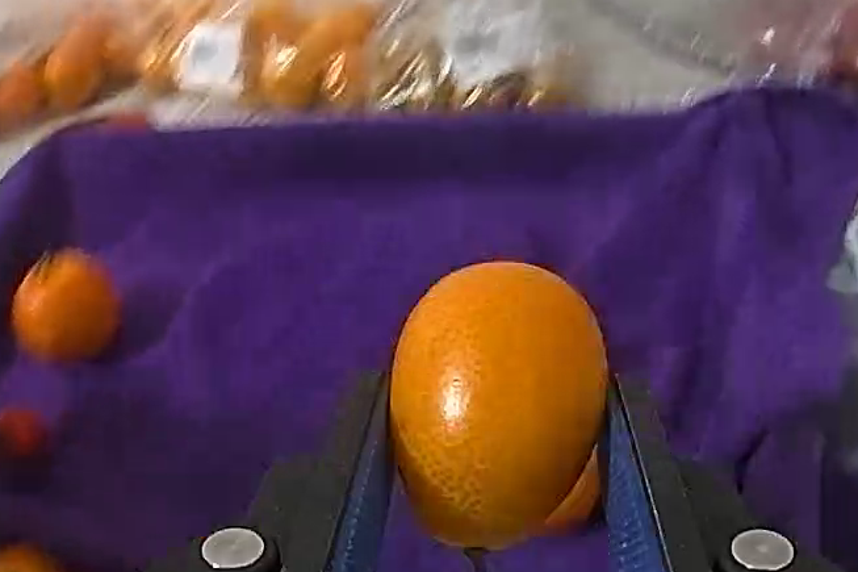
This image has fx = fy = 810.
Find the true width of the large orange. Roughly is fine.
I'd put it at 3 centimeters.
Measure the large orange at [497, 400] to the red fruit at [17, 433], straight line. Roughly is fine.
Just about 22 centimeters.
